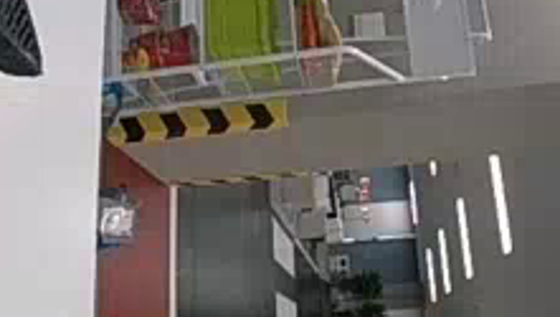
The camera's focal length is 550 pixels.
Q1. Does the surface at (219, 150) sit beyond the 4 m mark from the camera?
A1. nope

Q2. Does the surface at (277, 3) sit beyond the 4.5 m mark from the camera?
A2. nope

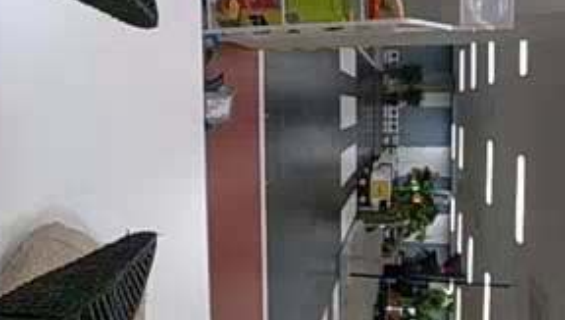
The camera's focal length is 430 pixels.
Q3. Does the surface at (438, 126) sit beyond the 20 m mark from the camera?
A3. nope

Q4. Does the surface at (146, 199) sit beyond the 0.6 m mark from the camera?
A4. nope

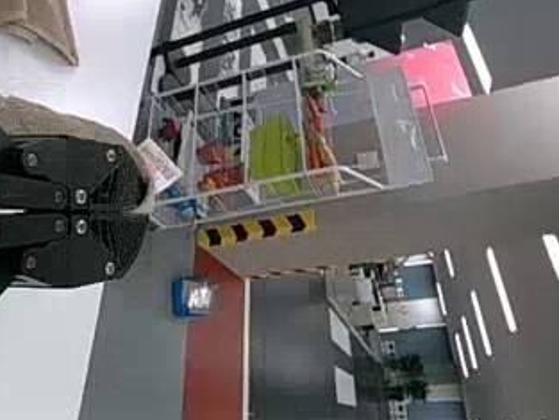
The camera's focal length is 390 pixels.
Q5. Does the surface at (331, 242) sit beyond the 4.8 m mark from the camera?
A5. nope

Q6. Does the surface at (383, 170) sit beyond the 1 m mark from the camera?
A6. yep

